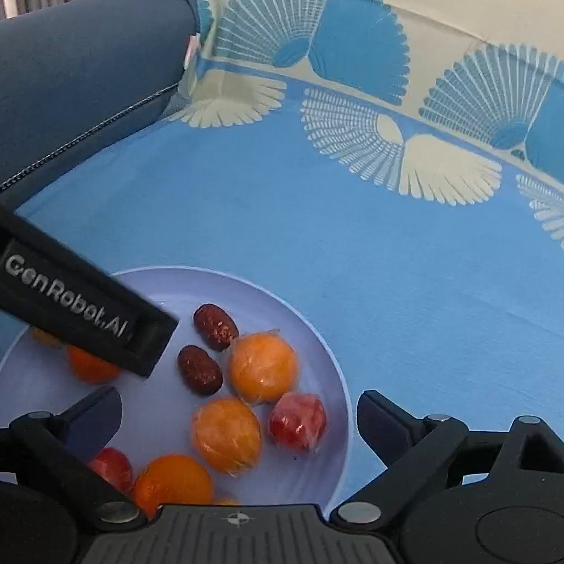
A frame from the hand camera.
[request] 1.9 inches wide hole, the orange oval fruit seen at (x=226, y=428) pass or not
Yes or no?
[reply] yes
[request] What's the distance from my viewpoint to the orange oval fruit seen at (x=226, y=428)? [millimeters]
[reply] 182
